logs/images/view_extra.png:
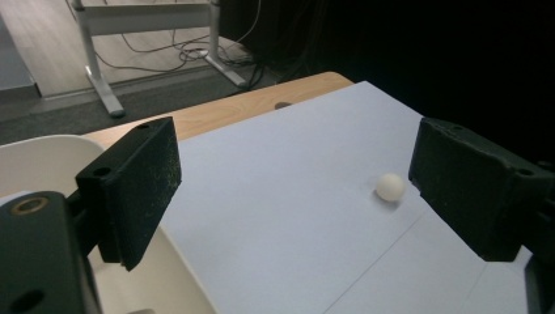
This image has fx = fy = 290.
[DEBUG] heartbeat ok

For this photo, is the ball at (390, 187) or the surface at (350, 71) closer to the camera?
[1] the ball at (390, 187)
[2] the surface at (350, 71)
[1] the ball at (390, 187)

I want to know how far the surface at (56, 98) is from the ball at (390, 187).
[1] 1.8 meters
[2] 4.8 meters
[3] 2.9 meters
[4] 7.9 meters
[1] 1.8 meters

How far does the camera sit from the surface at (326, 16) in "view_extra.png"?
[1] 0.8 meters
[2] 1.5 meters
[2] 1.5 meters

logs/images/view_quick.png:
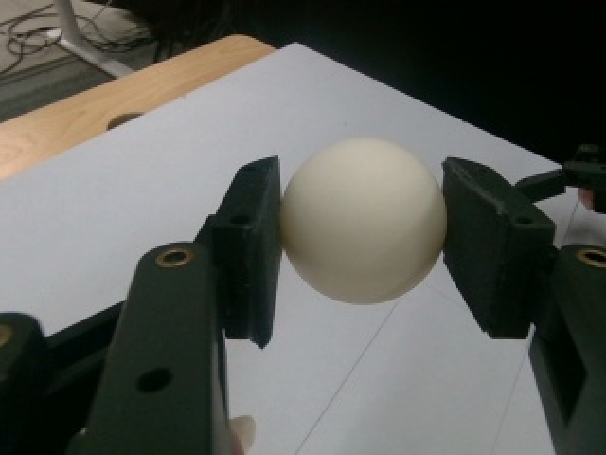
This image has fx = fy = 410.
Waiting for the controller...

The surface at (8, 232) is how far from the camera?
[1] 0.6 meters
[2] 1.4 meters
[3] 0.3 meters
[3] 0.3 meters

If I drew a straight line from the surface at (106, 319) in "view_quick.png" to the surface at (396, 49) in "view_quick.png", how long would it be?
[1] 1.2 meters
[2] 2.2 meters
[1] 1.2 meters

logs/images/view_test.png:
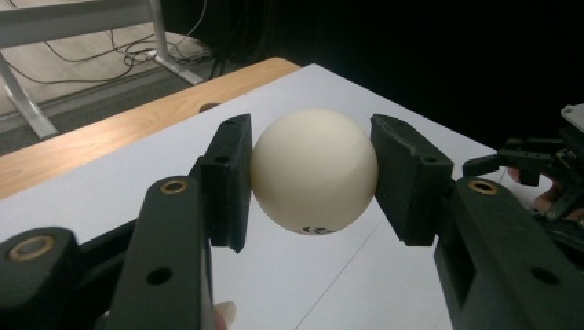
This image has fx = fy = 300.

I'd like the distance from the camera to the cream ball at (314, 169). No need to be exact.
0.1 meters.

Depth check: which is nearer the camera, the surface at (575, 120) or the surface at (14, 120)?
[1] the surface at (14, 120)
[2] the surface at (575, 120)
[2] the surface at (575, 120)

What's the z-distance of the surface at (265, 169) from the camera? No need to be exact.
0.1 meters.

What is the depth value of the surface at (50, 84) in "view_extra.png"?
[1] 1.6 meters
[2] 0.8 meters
[1] 1.6 meters

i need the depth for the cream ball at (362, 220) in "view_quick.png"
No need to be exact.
0.1 meters.

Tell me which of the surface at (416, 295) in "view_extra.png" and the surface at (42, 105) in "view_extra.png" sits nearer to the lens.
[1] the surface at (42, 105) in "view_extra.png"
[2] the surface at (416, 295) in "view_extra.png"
[2] the surface at (416, 295) in "view_extra.png"

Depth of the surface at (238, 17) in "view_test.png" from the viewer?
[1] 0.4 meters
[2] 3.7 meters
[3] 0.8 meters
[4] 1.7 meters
[4] 1.7 meters

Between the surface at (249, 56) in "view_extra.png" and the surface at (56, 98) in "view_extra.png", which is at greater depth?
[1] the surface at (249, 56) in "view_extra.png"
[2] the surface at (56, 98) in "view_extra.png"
[1] the surface at (249, 56) in "view_extra.png"

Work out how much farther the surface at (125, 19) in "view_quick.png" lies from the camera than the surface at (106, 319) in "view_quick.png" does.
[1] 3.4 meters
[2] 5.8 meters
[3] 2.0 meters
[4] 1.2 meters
[3] 2.0 meters

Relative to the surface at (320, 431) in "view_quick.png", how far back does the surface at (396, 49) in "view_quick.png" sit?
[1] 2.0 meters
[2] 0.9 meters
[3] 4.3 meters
[2] 0.9 meters

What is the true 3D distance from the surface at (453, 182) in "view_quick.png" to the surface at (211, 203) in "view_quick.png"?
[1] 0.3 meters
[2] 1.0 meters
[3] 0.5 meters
[1] 0.3 meters

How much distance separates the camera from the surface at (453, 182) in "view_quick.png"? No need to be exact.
0.1 meters.

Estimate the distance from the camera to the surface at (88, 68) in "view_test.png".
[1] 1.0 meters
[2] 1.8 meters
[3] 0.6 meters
[2] 1.8 meters

